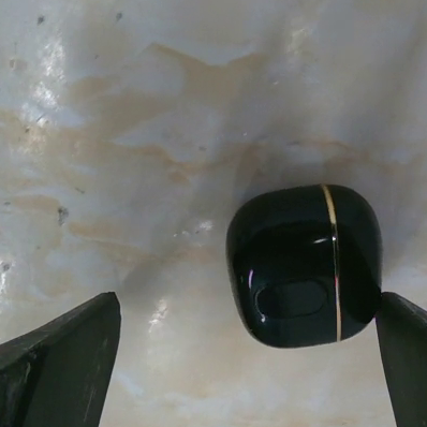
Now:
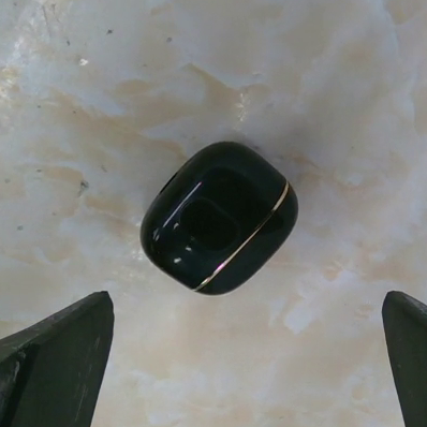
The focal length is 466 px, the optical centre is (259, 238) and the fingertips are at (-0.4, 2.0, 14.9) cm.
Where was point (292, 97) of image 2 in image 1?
[301, 60]
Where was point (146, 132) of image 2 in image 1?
[121, 140]
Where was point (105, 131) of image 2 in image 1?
[70, 147]
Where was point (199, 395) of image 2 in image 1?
[245, 410]
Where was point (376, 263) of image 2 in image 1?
out of view
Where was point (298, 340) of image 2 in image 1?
[353, 346]
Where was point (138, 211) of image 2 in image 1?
[134, 232]
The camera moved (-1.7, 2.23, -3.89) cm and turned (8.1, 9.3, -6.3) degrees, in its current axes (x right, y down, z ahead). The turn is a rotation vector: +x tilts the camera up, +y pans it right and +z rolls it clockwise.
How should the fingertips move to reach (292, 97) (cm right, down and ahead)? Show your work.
Same point in image 1: (301, 60)
Lens distortion: small
Corrected for the turn = (301, 60) rotated by (-8.1, -9.3, 6.3) degrees = (240, 134)
Parallax in x = 240 - 292 = -52 px
Pixels from centre = 240 - 259 = -19 px
Depth = (focal length · move right - pixels from centre · move ahead) / parallax = (466 · (-1.7) - (-19) · (-3.89)) / (-52) = (-792.2 - 73.91) / (-52) = -866.11 / (-52) = 16.7 cm
Right of the camera = (x - centre x) · depth / focal length = (292 - 259) · 16.7 / 466 = 1.2 cm
Down from the camera = (y - centre y) · depth / focal length = (97 - 238) · 16.7 / 466 = -5.1 cm
Offset = (right, down, depth) - fingertips = (1.2, -5.1, 16.7) - (-0.4, 2.0, 14.9) = (1.6, -7.1, 1.8) cm
If I closed now, would that point be between the fingertips? no
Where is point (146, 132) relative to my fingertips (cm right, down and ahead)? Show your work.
Same point in image 1: (121, 140)
Lens distortion: small
Corrected for the turn = (121, 140) rotated by (-8.1, -9.3, 6.3) degrees = (47, 184)
Parallax in x = 47 - 146 = -99 px
Pixels from centre = 47 - 259 = -212 px
Depth = (focal length · move right - pixels from centre · move ahead) / parallax = (466 · (-1.7) - (-212) · (-3.89)) / (-99) = (-792.2 - 824.68) / (-99) = -1616.88 / (-99) = 16.3 cm
Right of the camera = (x - centre x) · depth / focal length = (146 - 259) · 16.3 / 466 = -4.0 cm
Down from the camera = (y - centre y) · depth / focal length = (132 - 238) · 16.3 / 466 = -3.7 cm
Offset = (right, down, depth) - fingertips = (-4.0, -3.7, 16.3) - (-0.4, 2.0, 14.9) = (-3.6, -5.7, 1.4) cm
If I closed now, would that point be between the fingertips? no
